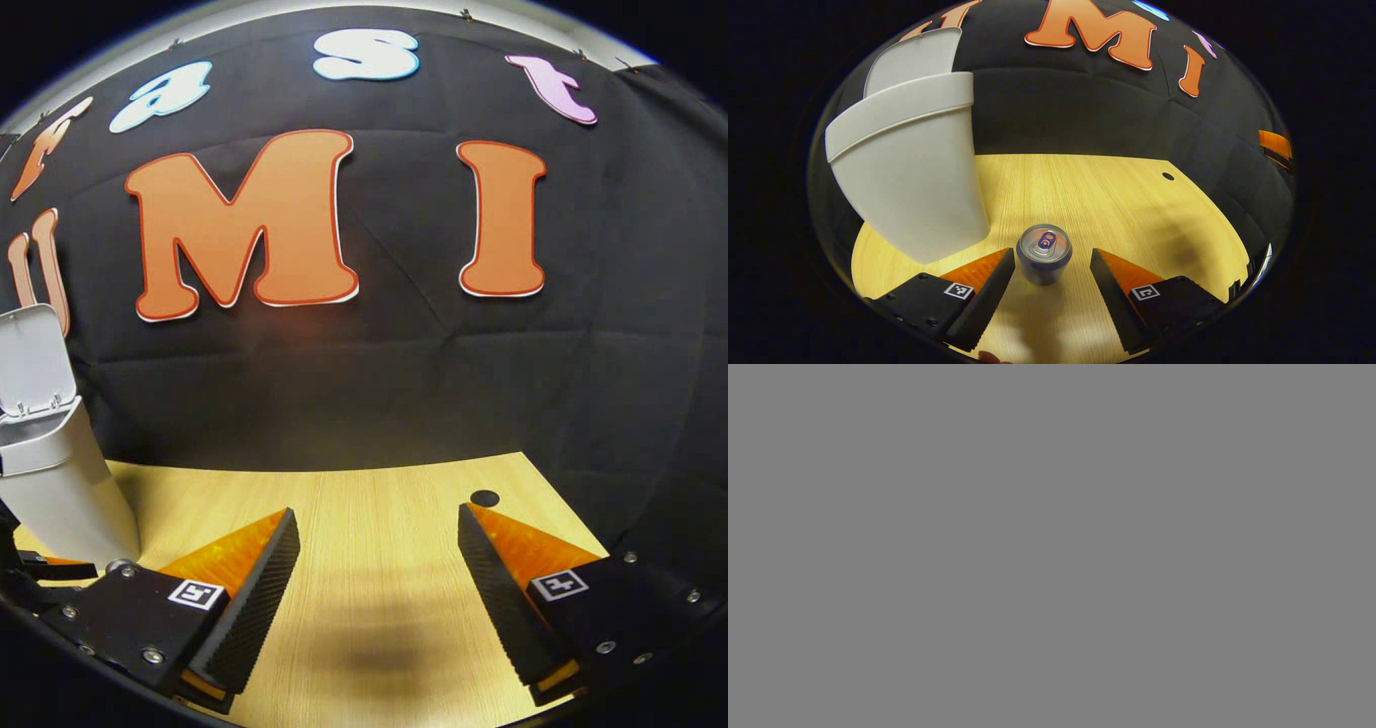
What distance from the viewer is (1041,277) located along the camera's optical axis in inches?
6.63

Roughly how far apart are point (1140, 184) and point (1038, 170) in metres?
0.335

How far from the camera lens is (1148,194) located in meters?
0.432

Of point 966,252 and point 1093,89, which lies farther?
point 1093,89

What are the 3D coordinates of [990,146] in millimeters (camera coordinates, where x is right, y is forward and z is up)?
(-200, 490, 143)

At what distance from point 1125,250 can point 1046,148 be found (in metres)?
0.421

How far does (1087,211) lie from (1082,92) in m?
0.367

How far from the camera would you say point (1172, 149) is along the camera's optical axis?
58.4 cm

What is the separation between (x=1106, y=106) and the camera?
0.421m

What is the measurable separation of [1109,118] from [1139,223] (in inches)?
14.50

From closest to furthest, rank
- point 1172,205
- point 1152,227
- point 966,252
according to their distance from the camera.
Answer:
point 966,252 → point 1152,227 → point 1172,205

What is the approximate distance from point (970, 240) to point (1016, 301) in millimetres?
150

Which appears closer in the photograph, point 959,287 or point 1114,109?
point 959,287

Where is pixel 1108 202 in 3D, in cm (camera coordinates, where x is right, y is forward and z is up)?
(14.5, 39.6, -5.0)

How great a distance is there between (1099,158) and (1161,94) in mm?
368

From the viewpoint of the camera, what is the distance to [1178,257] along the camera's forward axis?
0.251 m

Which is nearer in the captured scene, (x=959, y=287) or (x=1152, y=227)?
(x=959, y=287)

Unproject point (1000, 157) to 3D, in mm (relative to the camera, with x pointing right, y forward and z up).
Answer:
(-173, 518, 105)

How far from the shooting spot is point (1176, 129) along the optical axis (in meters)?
0.494

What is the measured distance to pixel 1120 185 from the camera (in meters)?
0.455

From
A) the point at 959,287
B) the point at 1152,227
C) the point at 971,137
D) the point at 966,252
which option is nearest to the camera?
the point at 959,287

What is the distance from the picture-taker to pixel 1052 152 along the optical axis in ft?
1.805

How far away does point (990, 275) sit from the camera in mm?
92
